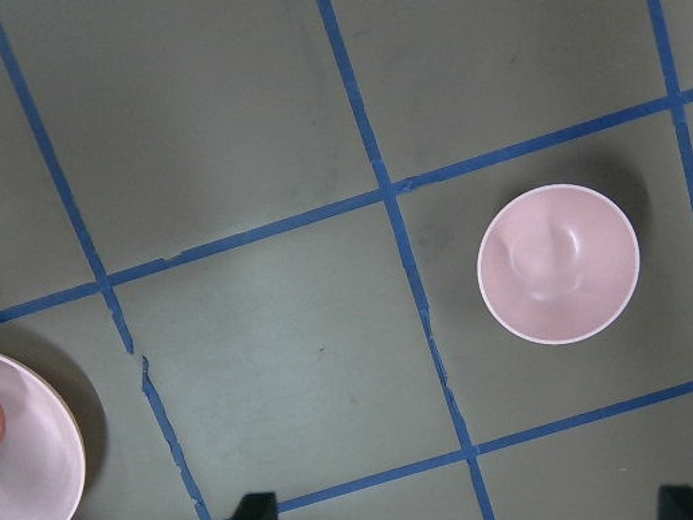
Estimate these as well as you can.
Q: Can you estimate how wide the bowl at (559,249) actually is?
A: 11.9 centimetres
